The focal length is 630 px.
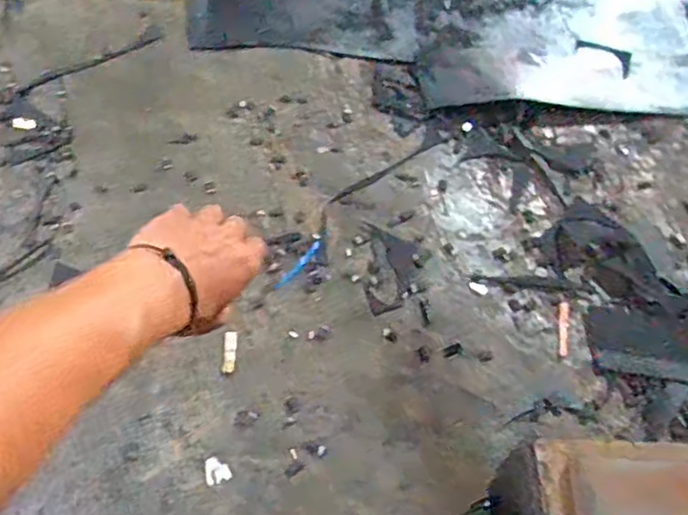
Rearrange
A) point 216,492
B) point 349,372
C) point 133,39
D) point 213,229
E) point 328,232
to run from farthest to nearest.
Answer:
point 133,39, point 328,232, point 349,372, point 216,492, point 213,229

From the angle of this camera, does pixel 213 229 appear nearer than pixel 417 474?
Yes

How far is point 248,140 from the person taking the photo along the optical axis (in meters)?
0.747

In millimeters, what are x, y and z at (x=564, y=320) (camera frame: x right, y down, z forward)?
(228, 65, 706)

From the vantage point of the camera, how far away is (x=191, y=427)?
0.600 metres

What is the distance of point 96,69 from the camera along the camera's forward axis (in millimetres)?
761

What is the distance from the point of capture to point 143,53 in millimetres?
769

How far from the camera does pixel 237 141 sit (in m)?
0.745

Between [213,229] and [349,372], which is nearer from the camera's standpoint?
[213,229]

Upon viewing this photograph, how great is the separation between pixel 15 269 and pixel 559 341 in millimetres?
579

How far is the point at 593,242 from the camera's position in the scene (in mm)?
756

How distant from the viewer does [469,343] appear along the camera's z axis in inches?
26.67

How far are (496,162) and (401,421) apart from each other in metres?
0.345

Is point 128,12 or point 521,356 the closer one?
point 521,356

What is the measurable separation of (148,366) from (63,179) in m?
0.251

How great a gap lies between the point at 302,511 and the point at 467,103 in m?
0.516

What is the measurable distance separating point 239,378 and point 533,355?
0.983 feet

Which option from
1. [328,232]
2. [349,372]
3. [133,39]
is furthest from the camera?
[133,39]

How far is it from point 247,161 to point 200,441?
0.318 metres

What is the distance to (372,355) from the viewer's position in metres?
0.651

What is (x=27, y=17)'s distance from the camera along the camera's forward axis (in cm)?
78.6

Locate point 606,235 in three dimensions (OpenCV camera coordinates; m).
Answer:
(0.294, -0.027, 0.761)

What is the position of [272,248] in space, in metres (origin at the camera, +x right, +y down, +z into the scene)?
(-0.080, -0.011, 0.690)
